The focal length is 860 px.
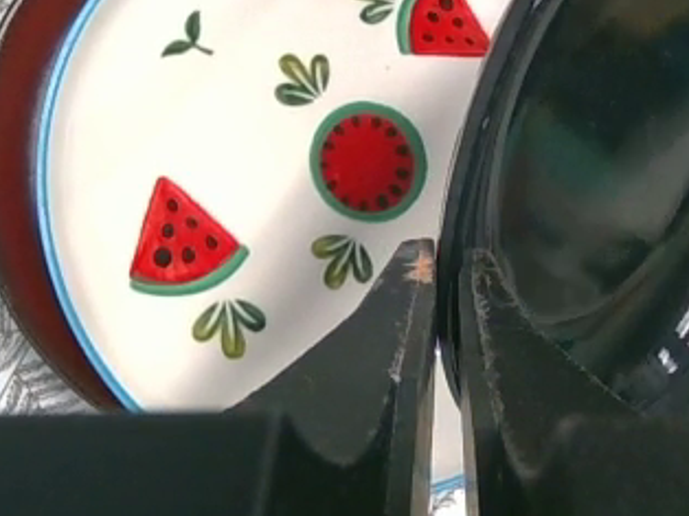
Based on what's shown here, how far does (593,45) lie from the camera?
0.175 m

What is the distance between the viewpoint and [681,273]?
21.2 centimetres

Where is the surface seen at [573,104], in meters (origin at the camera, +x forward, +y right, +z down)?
(0.179, 0.049, -0.033)

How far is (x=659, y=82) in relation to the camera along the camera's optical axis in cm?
18.9

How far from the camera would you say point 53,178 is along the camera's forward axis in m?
0.252

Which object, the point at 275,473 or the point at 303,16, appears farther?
the point at 303,16

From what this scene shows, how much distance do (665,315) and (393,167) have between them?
0.376 feet

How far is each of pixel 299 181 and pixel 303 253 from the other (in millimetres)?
24

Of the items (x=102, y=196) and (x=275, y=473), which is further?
(x=102, y=196)

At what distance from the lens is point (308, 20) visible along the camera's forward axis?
11.35 inches

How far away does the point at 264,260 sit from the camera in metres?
0.280

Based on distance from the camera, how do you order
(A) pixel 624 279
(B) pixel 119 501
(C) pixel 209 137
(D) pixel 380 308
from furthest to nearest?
1. (C) pixel 209 137
2. (A) pixel 624 279
3. (D) pixel 380 308
4. (B) pixel 119 501

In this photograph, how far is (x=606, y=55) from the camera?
178 mm

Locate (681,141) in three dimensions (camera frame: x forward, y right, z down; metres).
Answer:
(0.201, 0.082, -0.028)

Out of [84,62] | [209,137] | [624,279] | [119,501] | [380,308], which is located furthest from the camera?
[209,137]

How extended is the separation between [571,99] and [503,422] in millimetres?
117

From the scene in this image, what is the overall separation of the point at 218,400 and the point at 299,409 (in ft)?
0.636

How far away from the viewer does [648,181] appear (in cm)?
20.0

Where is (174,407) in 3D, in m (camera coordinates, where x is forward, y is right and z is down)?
(0.263, -0.048, 0.042)

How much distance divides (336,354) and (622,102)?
11.8 cm

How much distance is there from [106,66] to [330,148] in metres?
0.074

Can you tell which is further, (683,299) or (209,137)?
(209,137)

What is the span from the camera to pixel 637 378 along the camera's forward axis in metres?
0.211
